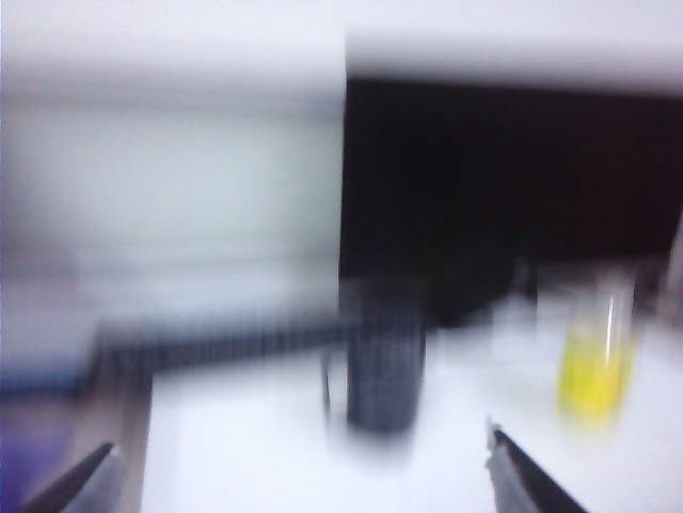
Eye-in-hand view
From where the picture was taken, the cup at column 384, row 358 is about 0.489 m away.
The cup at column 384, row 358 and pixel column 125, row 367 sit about 0.294 m from each other.
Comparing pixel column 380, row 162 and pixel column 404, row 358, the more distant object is pixel column 380, row 162.
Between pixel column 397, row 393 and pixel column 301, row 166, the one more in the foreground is pixel column 397, row 393.
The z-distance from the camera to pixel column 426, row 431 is 0.499 m.
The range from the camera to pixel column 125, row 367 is 0.548 m.
